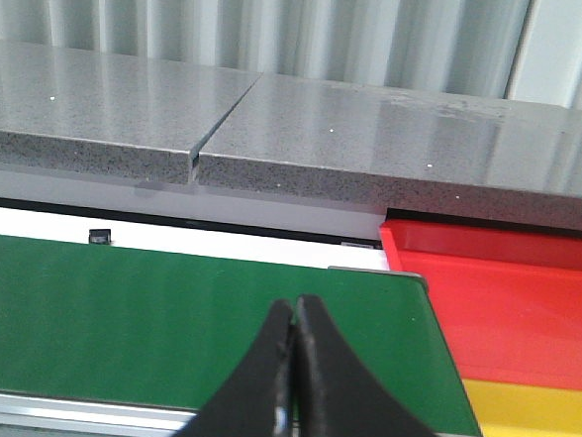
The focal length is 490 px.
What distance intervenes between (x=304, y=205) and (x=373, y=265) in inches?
4.08

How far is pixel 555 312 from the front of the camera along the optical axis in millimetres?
479

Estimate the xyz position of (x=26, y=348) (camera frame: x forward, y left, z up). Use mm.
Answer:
(275, 146, -72)

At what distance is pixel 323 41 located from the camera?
98.9cm

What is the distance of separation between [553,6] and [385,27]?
1.048ft

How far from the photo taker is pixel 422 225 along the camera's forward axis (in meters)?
0.55

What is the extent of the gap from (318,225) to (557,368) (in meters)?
0.28

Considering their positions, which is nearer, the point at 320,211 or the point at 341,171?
the point at 341,171

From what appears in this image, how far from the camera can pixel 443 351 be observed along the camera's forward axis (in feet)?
1.02

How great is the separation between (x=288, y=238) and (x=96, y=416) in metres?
0.35

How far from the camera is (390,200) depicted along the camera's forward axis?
53.4 cm

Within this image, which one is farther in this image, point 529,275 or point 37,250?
point 529,275

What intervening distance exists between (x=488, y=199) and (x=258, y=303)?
1.023 feet

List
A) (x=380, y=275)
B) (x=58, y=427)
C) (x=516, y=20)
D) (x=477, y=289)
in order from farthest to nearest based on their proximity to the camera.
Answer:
(x=516, y=20) > (x=477, y=289) > (x=380, y=275) > (x=58, y=427)

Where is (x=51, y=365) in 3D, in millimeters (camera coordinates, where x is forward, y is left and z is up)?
(266, 128, -78)

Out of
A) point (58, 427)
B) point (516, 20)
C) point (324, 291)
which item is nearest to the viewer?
point (58, 427)

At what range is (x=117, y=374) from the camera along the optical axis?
26.5 centimetres

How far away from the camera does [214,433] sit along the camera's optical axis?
0.07 metres

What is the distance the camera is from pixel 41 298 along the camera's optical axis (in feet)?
1.03

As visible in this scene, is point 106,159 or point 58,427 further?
point 106,159

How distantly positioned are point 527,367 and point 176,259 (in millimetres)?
294

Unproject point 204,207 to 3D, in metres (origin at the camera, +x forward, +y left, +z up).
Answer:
(0.572, 0.102, 0.013)

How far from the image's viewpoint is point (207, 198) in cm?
56.6
